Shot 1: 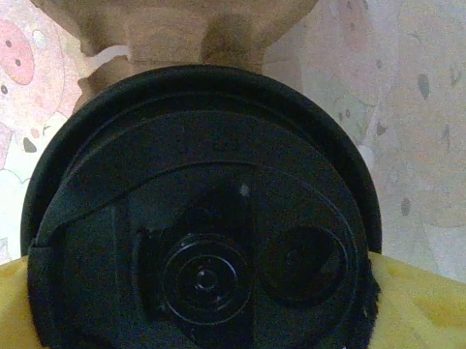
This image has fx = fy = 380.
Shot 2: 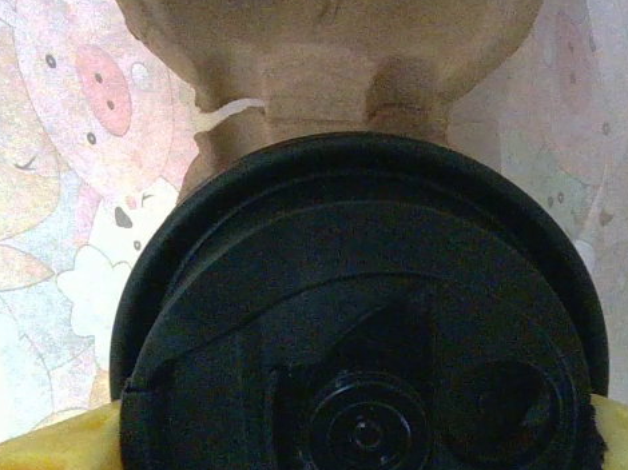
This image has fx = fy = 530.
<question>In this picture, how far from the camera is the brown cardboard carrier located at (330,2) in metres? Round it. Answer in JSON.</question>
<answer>{"result_m": 0.13}</answer>
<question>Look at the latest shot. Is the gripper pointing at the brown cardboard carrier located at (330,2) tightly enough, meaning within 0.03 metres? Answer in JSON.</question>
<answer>{"result": false}</answer>
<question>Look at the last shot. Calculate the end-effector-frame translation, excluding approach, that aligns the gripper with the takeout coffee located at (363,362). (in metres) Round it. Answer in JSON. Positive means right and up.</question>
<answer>{"right_m": 0.00, "up_m": 0.02}</answer>
